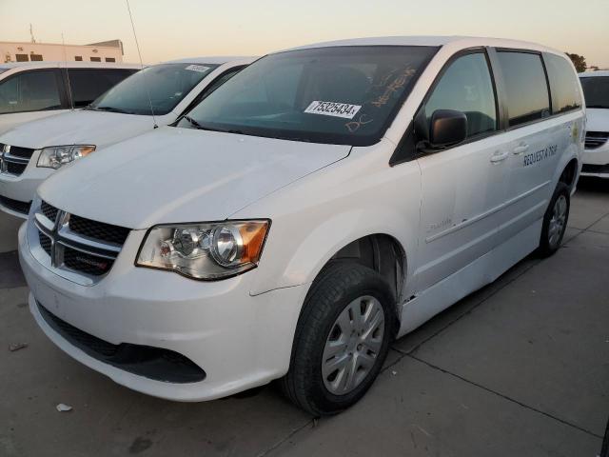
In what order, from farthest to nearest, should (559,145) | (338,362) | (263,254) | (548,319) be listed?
(559,145)
(548,319)
(338,362)
(263,254)

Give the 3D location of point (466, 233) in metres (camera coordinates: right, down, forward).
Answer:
(0.96, 0.03, 3.04)

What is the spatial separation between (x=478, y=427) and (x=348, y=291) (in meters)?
0.89

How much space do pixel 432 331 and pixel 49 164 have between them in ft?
11.4

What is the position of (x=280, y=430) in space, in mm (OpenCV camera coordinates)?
(-111, 923, 2348)

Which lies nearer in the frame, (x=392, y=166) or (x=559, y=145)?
(x=392, y=166)

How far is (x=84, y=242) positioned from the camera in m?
2.13

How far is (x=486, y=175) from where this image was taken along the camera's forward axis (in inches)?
122

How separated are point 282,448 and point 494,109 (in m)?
2.37

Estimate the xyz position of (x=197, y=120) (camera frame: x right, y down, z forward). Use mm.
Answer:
(-656, -662, 3152)

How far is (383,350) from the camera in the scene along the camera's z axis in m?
2.60

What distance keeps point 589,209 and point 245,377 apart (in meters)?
5.81

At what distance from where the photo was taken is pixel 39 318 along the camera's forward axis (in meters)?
2.56

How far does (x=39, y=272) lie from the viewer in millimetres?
2307

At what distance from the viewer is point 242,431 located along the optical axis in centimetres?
234

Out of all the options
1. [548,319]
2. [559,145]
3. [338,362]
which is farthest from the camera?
[559,145]

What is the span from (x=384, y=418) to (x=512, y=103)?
2252 mm

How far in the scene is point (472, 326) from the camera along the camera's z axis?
3.32 m

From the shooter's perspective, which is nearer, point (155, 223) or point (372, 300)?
point (155, 223)

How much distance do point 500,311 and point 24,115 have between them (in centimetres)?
621

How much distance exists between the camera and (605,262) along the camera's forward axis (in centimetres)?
448

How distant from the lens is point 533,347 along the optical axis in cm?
307
